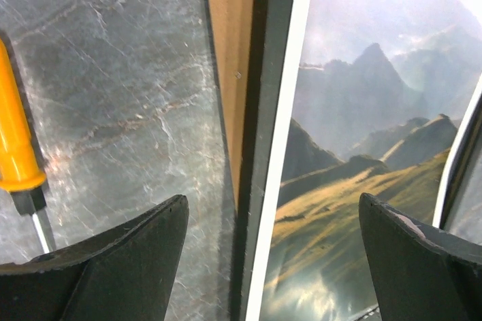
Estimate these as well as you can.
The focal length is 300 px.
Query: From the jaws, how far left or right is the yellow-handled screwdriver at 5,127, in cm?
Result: left: 12.4cm
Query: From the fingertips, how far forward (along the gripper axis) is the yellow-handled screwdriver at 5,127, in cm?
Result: 2.0cm
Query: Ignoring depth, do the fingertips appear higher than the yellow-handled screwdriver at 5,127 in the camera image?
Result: no
